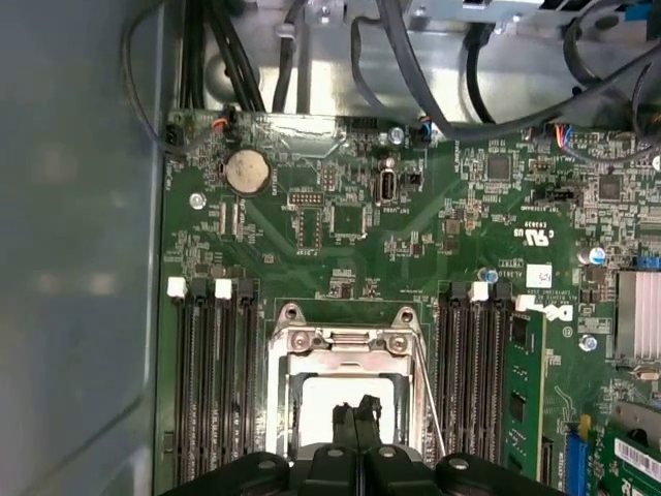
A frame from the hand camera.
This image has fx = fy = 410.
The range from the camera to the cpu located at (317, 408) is 19 cm.
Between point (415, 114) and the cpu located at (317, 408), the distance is 16 cm.
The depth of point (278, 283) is 20 cm.
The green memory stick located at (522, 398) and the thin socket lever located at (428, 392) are 4 cm apart.
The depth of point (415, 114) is 21 cm.
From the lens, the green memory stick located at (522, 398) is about 18 cm away.
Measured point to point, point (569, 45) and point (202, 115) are 18 cm apart.
